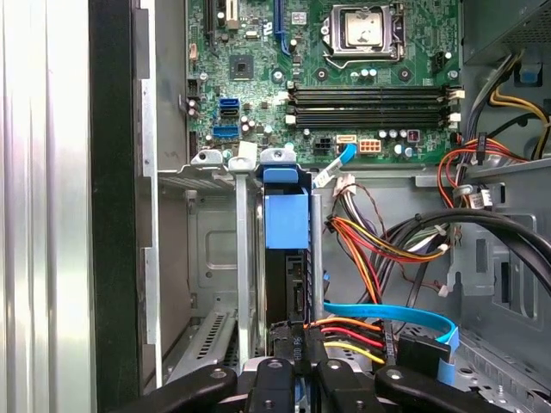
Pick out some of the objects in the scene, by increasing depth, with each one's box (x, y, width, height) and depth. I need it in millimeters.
1. black cable: [495, 230, 56, 44], 201 mm
2. black cable: [395, 208, 156, 87], 229 mm
3. black RAM slot: [288, 86, 159, 10], 299 mm
4. black RAM slot: [296, 119, 147, 11], 302 mm
5. black RAM slot: [289, 96, 151, 12], 303 mm
6. black RAM slot: [287, 108, 161, 10], 303 mm
7. black RAM slot: [290, 92, 155, 10], 303 mm
8. black RAM slot: [297, 114, 145, 11], 303 mm
9. green motherboard: [186, 0, 274, 164], 308 mm
10. black cable: [488, 113, 51, 26], 317 mm

